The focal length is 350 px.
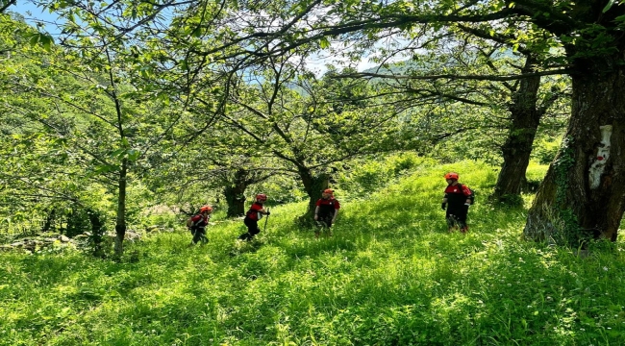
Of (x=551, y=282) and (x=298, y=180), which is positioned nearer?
(x=551, y=282)

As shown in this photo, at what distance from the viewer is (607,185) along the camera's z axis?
17.6ft

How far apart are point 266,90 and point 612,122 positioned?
8374 mm

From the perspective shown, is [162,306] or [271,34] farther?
[162,306]

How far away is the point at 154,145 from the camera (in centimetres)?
397

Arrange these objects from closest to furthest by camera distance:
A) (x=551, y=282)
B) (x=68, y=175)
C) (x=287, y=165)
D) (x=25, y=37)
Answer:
1. (x=25, y=37)
2. (x=551, y=282)
3. (x=68, y=175)
4. (x=287, y=165)

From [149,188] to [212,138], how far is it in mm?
2540

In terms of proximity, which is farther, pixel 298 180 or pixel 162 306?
pixel 298 180

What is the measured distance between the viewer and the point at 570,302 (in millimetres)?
3438

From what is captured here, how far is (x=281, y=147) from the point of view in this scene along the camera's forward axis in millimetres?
10508

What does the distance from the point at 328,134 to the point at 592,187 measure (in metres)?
6.56

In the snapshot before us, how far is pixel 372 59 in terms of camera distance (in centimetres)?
823

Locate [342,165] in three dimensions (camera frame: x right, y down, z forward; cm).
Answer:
(101, -24, 1177)

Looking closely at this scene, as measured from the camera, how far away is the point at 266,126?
1059 centimetres

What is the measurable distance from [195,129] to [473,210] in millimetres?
8579

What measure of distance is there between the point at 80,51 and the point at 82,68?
4.05 m

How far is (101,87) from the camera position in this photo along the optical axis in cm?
588

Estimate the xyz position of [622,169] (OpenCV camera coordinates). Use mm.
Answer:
(4666, -51, 5309)

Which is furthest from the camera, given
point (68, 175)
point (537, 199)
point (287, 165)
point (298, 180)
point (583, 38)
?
point (298, 180)

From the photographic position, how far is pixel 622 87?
530 cm

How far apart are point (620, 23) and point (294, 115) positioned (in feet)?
24.0

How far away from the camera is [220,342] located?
3.91 meters

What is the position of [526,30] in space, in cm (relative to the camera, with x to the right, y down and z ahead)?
(406, -271, 670)
